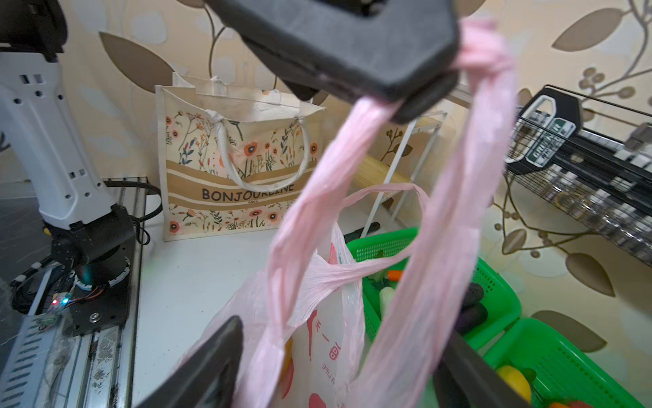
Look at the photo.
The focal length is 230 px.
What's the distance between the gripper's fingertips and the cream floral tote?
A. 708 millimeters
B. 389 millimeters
B. 389 millimeters
